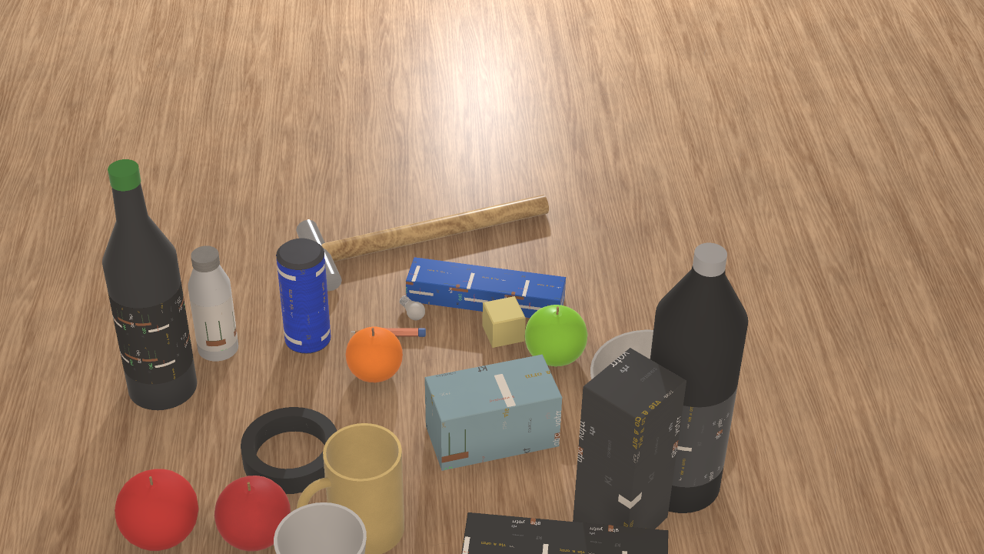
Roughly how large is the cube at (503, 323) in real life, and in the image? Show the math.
Physical size ≈ 5.2 cm
Edge pixels: (499, 300), (508, 344)
Apparent size = √((508 − 499)² + (344 − 300)²) = 45 px
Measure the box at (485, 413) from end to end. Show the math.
Physical size ≈ 14.9 cm
Edge pixels: (425, 425), (561, 398)
Apparent size = √((561 − 425)² + (425 − 398)²) = 139 px
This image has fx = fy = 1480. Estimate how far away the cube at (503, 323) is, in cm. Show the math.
Distance from the camera = focal length × physical size ÷ apparent size = 1480 × 5.2 ÷ 45 = 171.0 cm
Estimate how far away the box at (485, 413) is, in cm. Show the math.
Distance from the camera = focal length × physical size ÷ apparent size = 1480 × 14.9 ÷ 139 = 158.6 cm
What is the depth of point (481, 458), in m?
1.570
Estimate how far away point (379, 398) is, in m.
1.644
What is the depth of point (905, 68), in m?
2.179
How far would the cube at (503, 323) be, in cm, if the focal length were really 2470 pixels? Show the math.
Distance from the camera = focal length × physical size ÷ apparent size = 2470 × 5.2 ÷ 45 = 285.4 cm
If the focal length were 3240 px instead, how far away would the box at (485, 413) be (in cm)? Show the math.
Distance from the camera = focal length × physical size ÷ apparent size = 3240 × 14.9 ÷ 139 = 347.3 cm
